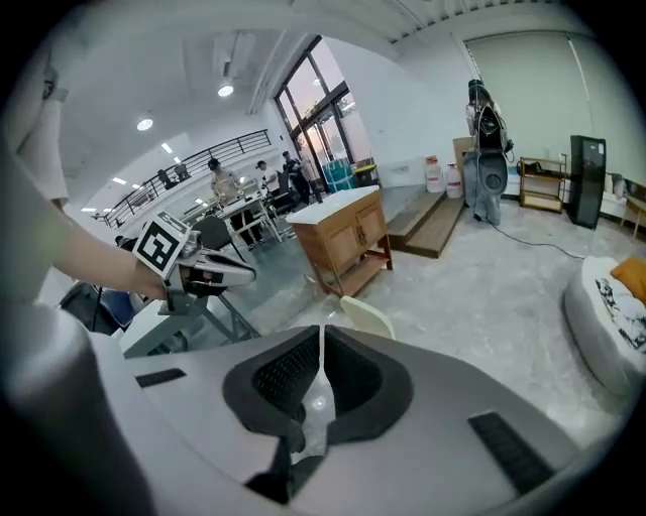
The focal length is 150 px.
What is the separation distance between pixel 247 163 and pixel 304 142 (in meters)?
2.52

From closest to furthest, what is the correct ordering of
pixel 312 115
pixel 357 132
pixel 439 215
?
1. pixel 439 215
2. pixel 357 132
3. pixel 312 115

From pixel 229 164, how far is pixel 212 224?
5.28 meters

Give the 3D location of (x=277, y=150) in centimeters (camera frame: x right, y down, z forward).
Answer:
(-207.6, -450.5, 576.3)

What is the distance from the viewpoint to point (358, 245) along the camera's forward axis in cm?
100.3

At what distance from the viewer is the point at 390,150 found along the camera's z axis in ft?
8.44

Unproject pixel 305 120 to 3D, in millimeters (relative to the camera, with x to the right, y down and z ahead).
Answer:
(-628, -4290, 3968)

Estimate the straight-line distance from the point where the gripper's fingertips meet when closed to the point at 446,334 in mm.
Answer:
1015

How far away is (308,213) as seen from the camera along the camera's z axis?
977 millimetres

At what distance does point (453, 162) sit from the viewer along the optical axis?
1.84 metres

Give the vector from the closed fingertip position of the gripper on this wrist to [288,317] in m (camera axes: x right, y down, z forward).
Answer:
(-0.310, 0.496, 1.140)

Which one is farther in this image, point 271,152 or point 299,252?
point 271,152

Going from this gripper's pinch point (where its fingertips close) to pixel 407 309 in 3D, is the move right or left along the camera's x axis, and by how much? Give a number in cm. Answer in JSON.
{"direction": "right", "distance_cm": 57.5}

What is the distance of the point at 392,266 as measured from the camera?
131.1cm

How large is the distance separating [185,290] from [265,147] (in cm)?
734.8

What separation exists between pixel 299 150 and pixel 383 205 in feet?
15.25

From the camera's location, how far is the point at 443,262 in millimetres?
1147

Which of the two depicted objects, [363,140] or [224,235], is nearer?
[224,235]

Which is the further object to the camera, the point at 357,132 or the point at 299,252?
the point at 357,132

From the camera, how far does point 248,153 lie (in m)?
5.22

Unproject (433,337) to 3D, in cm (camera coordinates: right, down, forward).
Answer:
(63.3, 48.5, 72.3)

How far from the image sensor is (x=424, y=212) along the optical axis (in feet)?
5.35

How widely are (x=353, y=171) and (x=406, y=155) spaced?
1.15m

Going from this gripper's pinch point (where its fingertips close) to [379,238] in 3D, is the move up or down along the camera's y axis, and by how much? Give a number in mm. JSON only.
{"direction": "up", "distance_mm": 173}

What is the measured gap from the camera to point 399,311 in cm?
96.6

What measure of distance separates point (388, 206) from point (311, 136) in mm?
4040

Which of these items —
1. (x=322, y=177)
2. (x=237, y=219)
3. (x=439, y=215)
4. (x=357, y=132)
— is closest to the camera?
(x=439, y=215)
